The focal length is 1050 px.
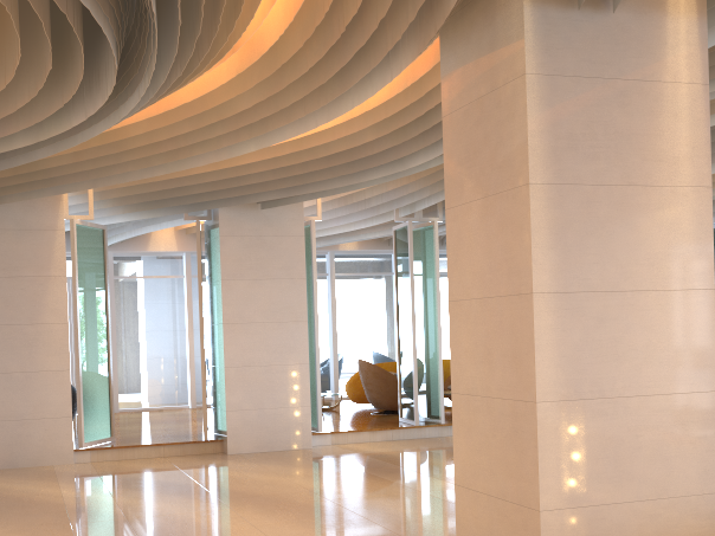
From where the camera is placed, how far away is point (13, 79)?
9219 mm

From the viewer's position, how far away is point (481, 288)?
662 cm

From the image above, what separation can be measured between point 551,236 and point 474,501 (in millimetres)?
1892

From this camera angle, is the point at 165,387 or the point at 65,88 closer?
the point at 65,88

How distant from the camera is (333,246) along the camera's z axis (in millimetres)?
23131

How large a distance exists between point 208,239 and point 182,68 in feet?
26.6

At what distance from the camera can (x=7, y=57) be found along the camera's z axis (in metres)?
8.57

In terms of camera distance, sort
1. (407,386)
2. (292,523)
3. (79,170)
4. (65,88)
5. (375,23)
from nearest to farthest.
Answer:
1. (375,23)
2. (65,88)
3. (292,523)
4. (79,170)
5. (407,386)

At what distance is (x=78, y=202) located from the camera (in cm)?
1602

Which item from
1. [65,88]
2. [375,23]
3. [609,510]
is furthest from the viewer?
[65,88]

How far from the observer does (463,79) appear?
22.5 feet

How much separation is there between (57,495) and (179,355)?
10881 millimetres

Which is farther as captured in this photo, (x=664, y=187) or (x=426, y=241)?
(x=426, y=241)

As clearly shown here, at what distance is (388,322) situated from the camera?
24.0 meters

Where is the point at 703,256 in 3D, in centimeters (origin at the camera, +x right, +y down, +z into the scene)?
(211, -7, 633)

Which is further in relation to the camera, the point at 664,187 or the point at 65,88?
the point at 65,88

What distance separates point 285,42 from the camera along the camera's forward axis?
27.7 feet

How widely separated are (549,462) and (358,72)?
3528 mm

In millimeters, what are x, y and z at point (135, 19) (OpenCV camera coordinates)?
(-1559, -1744, 7650)

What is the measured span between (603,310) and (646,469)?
0.99 metres

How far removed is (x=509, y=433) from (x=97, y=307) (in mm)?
10322

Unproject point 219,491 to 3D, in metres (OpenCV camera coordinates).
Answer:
(-1.51, 2.44, 11.39)

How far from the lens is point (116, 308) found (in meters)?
22.2
